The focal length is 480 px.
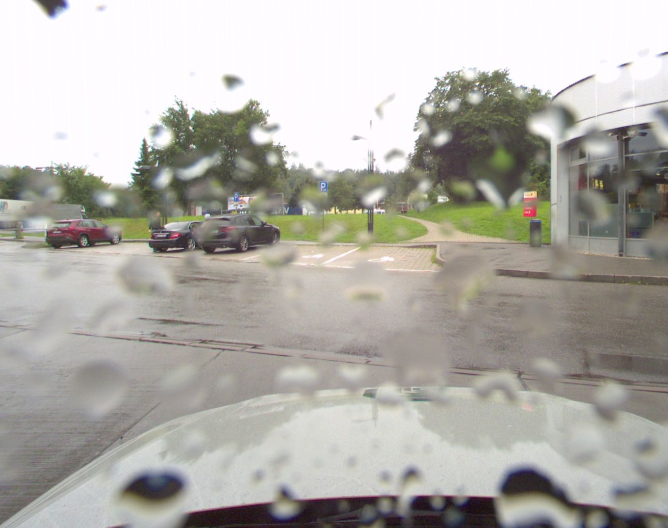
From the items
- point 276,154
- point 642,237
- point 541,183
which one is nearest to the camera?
point 642,237

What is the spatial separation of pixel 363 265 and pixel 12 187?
298 feet

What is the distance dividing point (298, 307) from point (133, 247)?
23971mm

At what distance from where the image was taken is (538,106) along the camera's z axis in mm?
39969

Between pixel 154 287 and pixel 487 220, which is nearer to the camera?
pixel 154 287

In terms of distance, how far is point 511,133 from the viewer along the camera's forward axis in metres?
48.3

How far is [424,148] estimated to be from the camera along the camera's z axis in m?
44.5

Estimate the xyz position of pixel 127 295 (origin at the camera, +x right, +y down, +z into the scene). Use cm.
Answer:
(-388, 55, 987)

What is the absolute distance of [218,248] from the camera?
2110cm

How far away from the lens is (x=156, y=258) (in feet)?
64.7

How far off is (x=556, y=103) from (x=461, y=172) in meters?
32.2

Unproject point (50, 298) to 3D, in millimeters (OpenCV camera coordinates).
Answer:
(-5218, 570, 9826)

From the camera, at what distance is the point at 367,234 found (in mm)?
25738

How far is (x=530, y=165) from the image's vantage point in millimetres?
37234

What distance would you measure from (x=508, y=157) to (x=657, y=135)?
95.1ft

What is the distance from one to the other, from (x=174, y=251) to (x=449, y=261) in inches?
592

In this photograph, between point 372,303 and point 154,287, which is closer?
point 372,303

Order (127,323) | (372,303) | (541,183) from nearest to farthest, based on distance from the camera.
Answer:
(127,323) → (372,303) → (541,183)

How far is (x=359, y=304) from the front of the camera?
26.2ft

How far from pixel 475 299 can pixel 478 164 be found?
40.4 metres

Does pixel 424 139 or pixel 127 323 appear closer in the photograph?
pixel 127 323

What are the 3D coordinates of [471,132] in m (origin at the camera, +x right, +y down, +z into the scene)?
(11.92, -11.14, 39.07)

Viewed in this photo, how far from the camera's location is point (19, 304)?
924 centimetres
